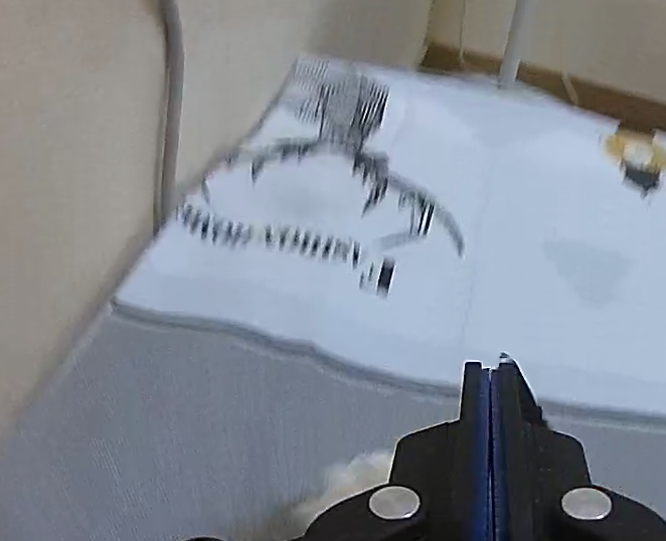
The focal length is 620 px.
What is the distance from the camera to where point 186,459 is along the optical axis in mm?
212

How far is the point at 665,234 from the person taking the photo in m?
0.36

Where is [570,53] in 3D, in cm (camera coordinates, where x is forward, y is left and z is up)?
(135.8, -56.2, 53.0)

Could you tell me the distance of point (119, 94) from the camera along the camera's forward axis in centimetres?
25.0

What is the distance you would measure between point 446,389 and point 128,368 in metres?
0.13

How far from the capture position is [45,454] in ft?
0.67

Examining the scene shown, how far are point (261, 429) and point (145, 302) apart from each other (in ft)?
0.28

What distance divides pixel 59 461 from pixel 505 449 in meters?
0.17

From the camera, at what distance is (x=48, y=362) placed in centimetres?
24.0

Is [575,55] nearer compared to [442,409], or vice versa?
[442,409]

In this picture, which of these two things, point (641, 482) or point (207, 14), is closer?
point (641, 482)

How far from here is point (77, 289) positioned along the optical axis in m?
0.26

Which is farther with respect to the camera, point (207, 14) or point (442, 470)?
point (207, 14)

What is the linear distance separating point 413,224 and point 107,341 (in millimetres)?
179

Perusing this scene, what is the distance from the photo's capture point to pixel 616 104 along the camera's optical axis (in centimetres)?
138.4

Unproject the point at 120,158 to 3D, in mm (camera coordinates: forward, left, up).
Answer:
(267, 98, 48)

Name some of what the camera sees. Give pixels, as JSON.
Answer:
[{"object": "small pale tuft", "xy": [354, 469]}]

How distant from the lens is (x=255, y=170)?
37.1 centimetres
